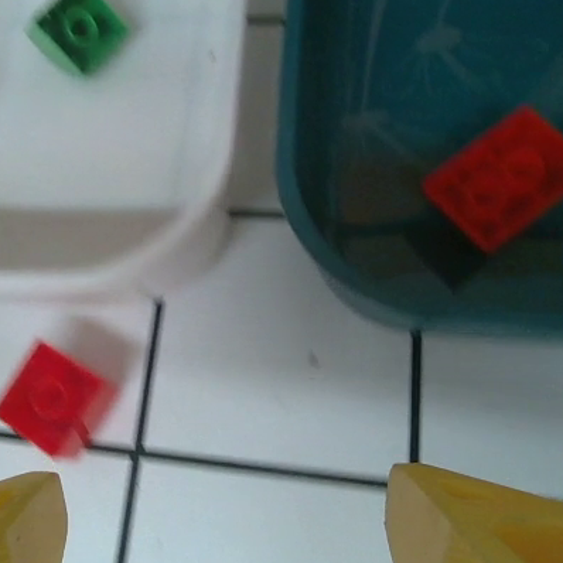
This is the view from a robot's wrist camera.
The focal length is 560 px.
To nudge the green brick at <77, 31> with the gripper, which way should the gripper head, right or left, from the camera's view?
left
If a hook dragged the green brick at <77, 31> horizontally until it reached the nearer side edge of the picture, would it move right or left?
left
